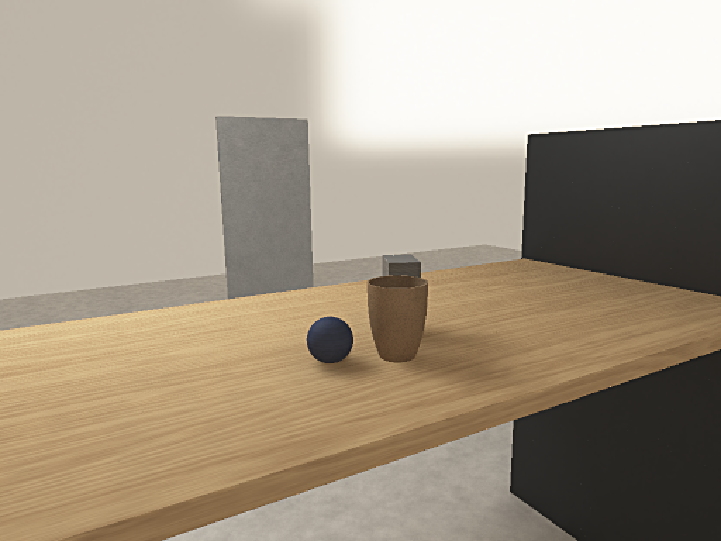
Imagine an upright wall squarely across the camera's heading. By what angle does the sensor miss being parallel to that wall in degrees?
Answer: 11
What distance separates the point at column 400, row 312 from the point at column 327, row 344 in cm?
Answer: 10.9
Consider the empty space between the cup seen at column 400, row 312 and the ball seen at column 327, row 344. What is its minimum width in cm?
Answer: 2.9
